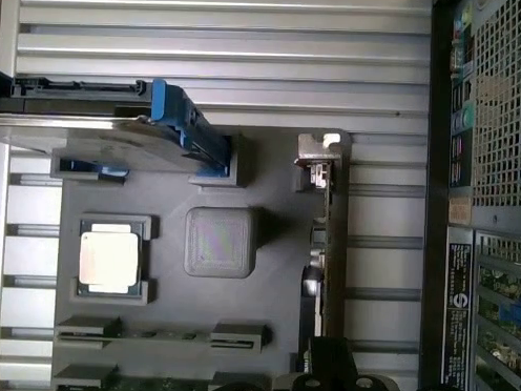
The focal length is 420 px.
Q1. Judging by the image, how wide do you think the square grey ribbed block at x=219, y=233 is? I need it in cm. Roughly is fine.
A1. 3 centimeters

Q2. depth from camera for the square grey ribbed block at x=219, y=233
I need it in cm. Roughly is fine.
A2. 17 centimeters

